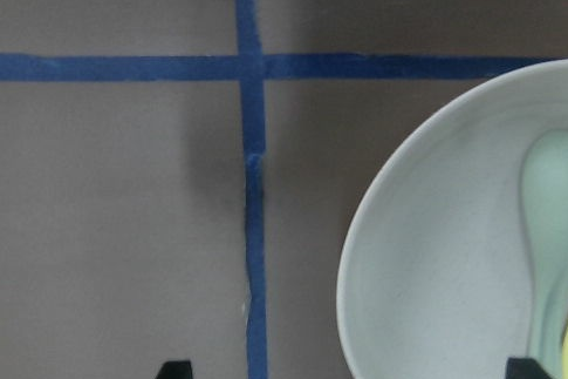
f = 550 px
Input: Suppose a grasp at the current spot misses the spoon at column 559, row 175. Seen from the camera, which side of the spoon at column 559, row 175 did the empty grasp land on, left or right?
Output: Left.
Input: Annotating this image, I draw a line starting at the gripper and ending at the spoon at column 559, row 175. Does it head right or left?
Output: Right.
